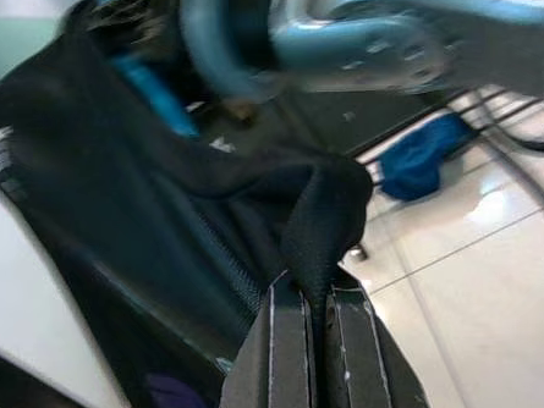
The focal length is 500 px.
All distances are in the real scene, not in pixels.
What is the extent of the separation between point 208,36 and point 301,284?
0.131m

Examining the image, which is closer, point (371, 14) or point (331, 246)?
point (331, 246)

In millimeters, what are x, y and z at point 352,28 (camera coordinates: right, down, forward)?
(27, -58, 166)

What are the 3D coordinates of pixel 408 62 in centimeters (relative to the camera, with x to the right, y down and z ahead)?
(4.6, -4.8, 16.9)

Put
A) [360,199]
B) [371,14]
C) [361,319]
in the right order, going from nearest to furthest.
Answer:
[361,319]
[360,199]
[371,14]

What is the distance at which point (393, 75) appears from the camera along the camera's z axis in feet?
0.575

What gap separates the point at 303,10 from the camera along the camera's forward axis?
17.6 cm

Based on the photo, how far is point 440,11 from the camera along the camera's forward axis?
151mm

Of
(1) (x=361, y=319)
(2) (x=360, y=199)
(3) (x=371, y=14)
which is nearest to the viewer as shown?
(1) (x=361, y=319)

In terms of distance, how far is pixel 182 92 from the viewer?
21.7 cm

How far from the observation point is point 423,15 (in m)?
0.154

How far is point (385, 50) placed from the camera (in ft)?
0.547

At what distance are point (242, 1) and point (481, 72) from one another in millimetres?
89

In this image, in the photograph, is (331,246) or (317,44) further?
(317,44)

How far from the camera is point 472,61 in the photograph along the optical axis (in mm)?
163

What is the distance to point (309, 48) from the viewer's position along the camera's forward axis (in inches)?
7.01

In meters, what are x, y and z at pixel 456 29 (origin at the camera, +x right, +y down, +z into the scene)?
(0.057, -0.054, 0.155)

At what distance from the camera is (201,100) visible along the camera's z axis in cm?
21.4

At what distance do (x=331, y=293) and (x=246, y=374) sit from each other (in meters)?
0.020

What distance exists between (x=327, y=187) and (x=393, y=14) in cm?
8.2

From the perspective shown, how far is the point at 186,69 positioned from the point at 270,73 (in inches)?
1.28
